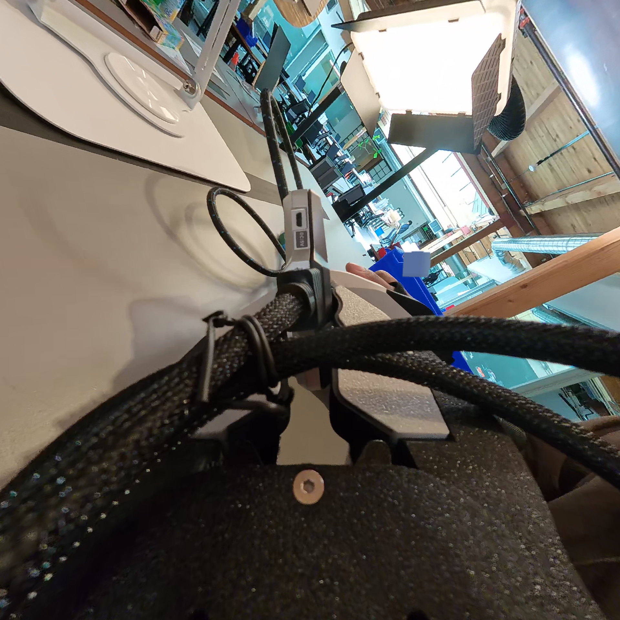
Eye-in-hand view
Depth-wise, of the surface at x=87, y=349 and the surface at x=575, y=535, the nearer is the surface at x=87, y=349.
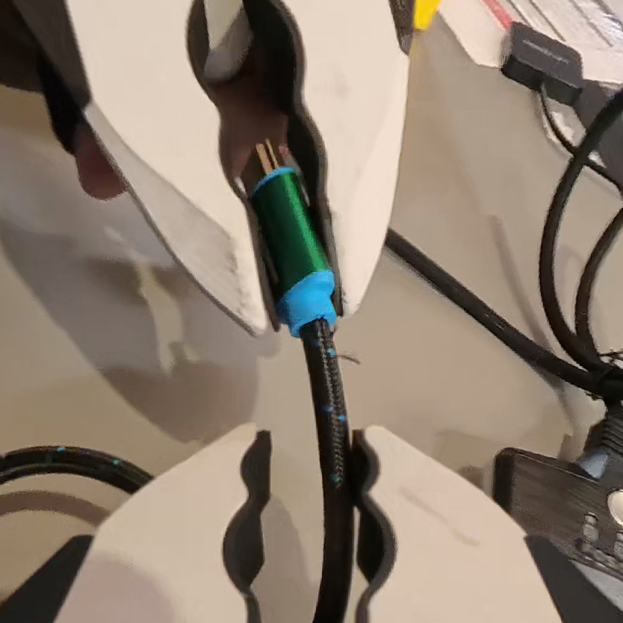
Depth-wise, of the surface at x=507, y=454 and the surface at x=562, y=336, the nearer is the surface at x=507, y=454.
